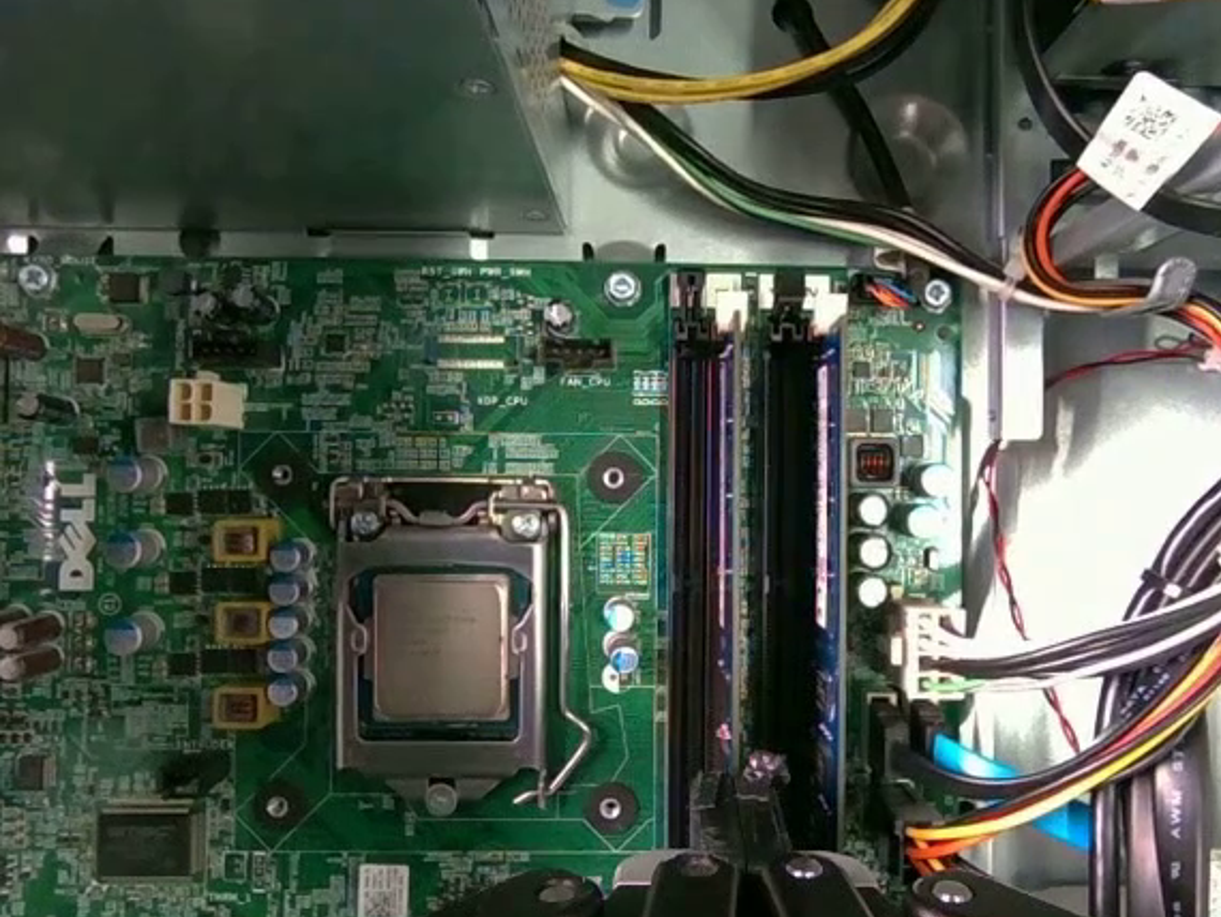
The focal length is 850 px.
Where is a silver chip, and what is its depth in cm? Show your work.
Location: (440, 626)
Opposite edges: (441, 575), (441, 720)
Size in pixels = 720 - 575 = 145 px
Actual size ≈ 3.2 cm
Distance = focal length · actual size / size in pixels = 850 · 3.2 / 145 = 18.8 cm
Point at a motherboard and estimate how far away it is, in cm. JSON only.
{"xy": [408, 566], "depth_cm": 18.8}
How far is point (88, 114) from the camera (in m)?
0.139
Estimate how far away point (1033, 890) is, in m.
0.207
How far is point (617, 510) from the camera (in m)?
0.194
